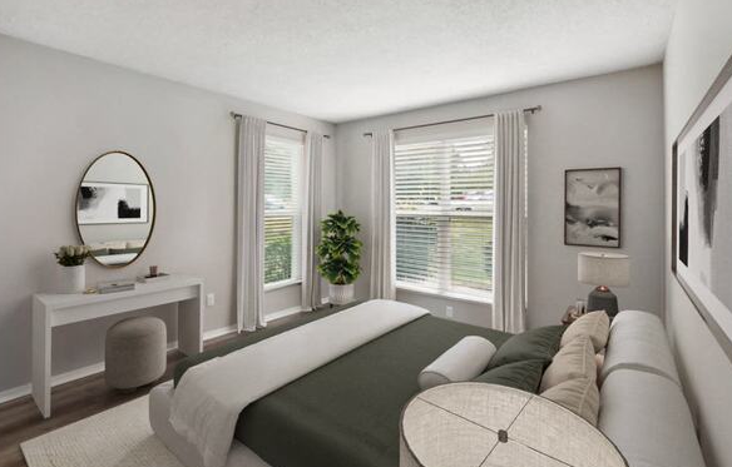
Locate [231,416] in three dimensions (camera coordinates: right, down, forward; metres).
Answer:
(-0.59, 0.80, 1.63)

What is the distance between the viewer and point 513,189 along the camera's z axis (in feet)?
12.4

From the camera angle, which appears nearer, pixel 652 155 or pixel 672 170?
pixel 672 170

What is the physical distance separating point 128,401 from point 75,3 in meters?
2.65

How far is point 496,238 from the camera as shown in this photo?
3919 mm

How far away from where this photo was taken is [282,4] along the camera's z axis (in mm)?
2207

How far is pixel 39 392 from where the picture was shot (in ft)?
8.27

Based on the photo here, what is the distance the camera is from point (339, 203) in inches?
214

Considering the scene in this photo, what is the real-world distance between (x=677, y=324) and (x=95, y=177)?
424cm

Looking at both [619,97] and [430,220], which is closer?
[619,97]

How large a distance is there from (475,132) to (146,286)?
356cm

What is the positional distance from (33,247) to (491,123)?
4.25m

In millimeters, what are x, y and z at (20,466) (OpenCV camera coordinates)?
(-1858, 1253, 1984)

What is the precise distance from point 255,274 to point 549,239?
10.2 ft

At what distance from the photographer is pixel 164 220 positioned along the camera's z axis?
140 inches

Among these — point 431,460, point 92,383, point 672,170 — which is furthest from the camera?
point 92,383

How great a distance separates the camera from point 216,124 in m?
3.91

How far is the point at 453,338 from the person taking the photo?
97.1 inches

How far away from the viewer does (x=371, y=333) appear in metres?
2.46

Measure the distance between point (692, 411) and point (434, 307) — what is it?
3050 mm

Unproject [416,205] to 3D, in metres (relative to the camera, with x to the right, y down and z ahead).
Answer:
(0.63, -0.35, 4.69)

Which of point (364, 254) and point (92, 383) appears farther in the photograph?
point (364, 254)

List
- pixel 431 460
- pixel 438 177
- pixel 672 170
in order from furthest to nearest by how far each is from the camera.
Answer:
pixel 438 177, pixel 672 170, pixel 431 460
